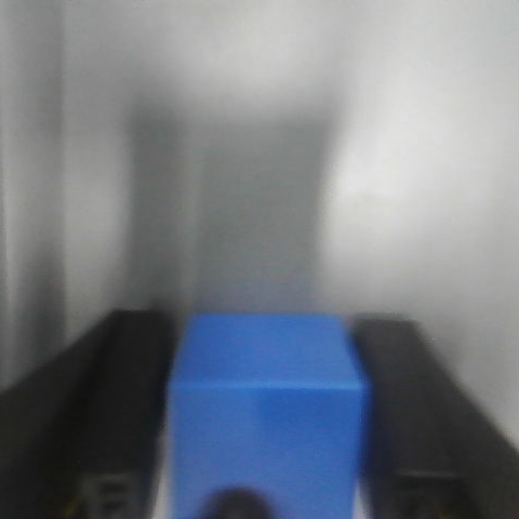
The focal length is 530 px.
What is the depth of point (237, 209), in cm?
12.0
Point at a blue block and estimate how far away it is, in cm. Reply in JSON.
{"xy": [267, 391], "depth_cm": 8.9}
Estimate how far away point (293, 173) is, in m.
0.12
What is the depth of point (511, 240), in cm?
12.4
